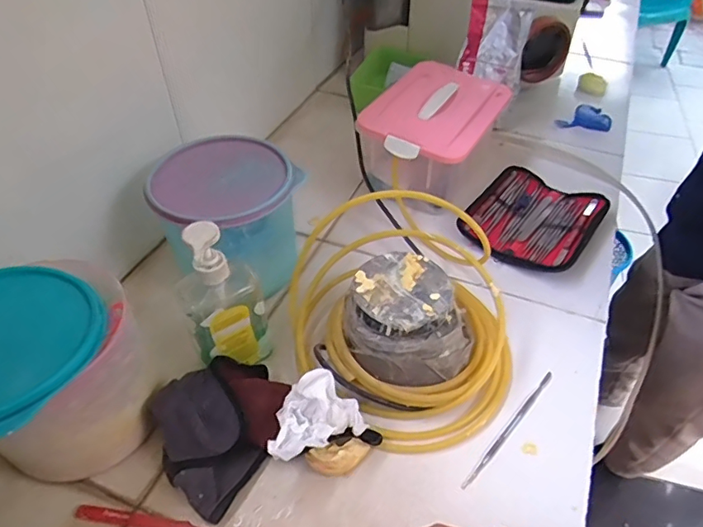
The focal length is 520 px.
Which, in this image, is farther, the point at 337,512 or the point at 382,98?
the point at 382,98

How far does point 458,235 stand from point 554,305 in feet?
0.524

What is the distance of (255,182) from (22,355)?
0.283 metres

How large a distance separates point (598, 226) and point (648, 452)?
2.110ft

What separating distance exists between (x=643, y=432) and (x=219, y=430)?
3.044 feet

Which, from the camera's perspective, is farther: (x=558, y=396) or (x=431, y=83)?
(x=431, y=83)

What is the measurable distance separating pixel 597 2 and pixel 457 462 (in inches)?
50.59

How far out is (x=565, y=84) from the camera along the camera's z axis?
109.1 cm

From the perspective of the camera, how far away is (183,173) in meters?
0.608

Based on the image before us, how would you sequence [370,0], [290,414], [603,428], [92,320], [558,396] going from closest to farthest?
1. [92,320]
2. [290,414]
3. [558,396]
4. [370,0]
5. [603,428]

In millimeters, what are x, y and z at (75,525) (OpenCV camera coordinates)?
(-254, 242, 495)

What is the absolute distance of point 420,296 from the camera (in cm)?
53.6

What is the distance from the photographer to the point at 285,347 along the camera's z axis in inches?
24.80

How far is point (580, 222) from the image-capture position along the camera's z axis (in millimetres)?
738

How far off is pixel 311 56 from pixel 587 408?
0.789 metres

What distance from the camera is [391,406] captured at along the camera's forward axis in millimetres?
542

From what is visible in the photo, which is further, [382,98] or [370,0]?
[370,0]

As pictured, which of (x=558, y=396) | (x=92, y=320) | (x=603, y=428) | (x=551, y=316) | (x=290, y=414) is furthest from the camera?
(x=603, y=428)

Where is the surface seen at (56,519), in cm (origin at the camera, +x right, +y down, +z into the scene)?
(-27.3, 23.8, 50.0)

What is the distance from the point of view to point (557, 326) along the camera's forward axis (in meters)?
0.640

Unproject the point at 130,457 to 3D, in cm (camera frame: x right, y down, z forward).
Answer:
(-22.1, 19.5, 53.5)

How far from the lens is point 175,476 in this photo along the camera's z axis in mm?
507

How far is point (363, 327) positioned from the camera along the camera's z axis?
0.532m
